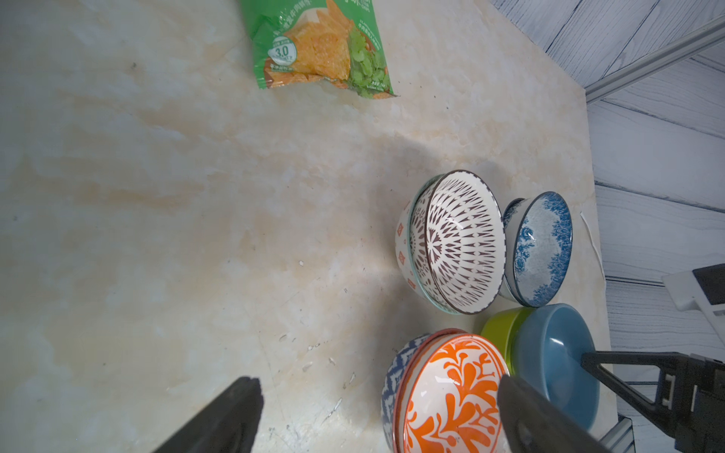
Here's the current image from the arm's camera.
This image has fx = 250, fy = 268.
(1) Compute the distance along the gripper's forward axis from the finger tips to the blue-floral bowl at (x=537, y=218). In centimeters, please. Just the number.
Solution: 21.0
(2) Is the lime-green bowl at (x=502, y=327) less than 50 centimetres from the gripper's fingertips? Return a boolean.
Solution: true
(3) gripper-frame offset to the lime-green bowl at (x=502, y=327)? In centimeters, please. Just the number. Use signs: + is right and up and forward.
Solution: 14.9, -12.5, 14.6
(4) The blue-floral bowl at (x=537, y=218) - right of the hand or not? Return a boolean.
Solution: true
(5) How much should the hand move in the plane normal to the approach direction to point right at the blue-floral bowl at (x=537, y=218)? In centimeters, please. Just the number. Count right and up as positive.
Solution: 19.7, -2.8
